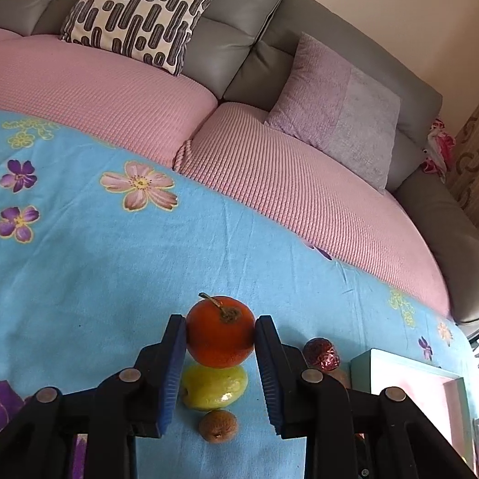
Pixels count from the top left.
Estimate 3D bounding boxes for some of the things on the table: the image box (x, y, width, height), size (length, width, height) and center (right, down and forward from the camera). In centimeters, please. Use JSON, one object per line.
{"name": "brown round nut", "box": [198, 409, 40, 35], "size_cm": [2.4, 2.3, 1.8], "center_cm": [-1.4, 12.8, 16.0]}

